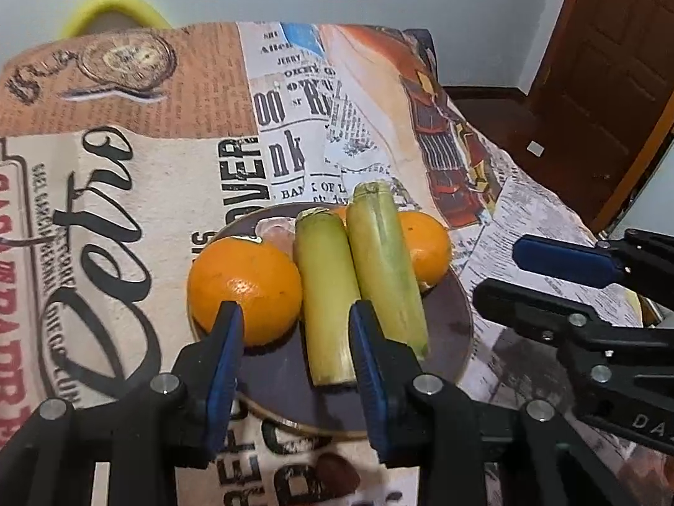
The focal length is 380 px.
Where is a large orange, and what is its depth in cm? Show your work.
Position in the image: (246, 290)
Edges: (187, 288), (303, 297)
Apparent size = √((303 − 187)² + (297 − 288)²) = 116 px
True size ≈ 6.5 cm
Depth = focal length × true size ÷ apparent size = 380 × 6.5 ÷ 116 = 21.3 cm
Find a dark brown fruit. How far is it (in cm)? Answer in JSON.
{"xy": [339, 473], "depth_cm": 17.0}
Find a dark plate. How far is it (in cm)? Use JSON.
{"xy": [447, 343], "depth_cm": 23.3}
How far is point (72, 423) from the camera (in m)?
0.062
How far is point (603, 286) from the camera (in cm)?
13.3
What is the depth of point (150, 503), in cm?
4.5
